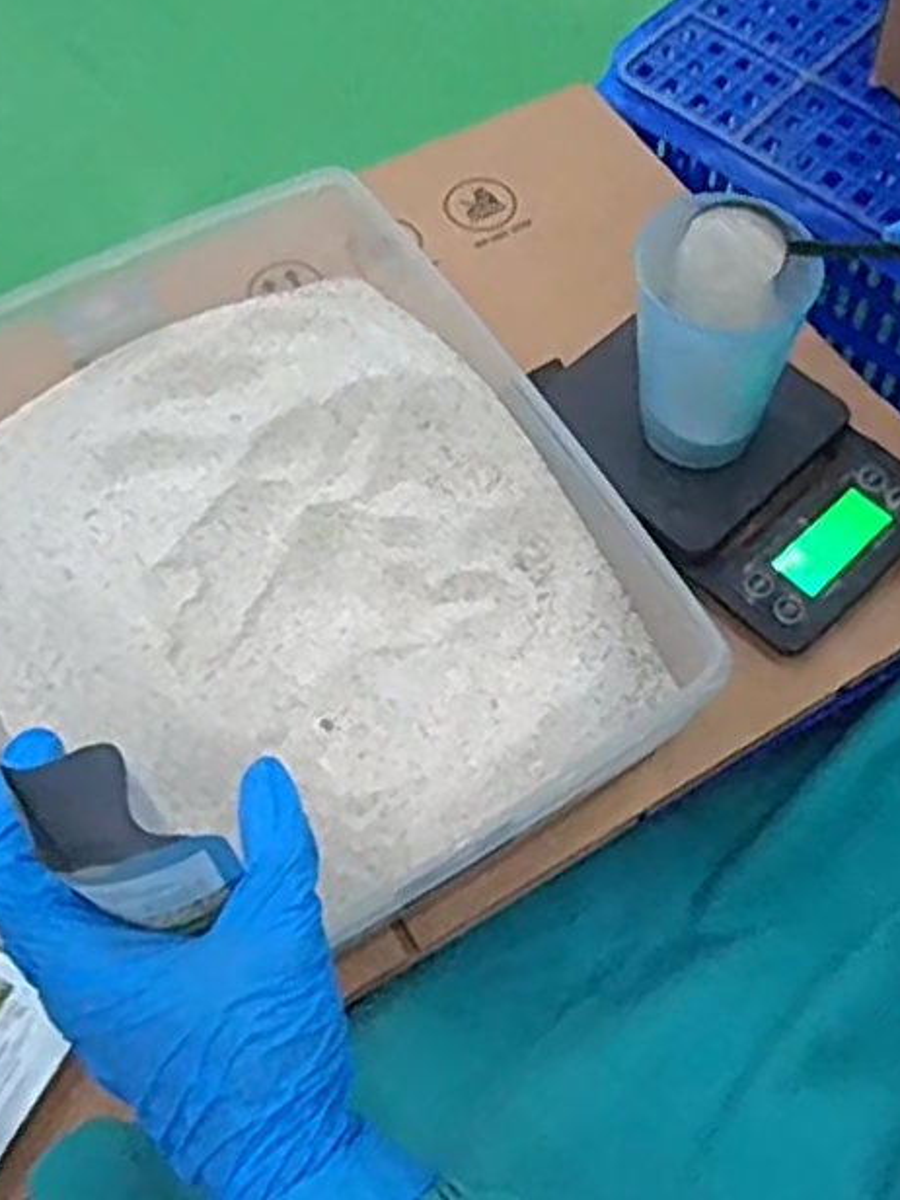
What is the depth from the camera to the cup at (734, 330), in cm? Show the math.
Edge pixels: (727, 193), (727, 465)
Real size across the view ≈ 12.4 cm
Apparent size = 465 − 193 = 272 px
Focal length ≈ 1210 px
Depth = focal length × real size ÷ apparent size = 1210 × 12.4 ÷ 272 = 55.2 cm
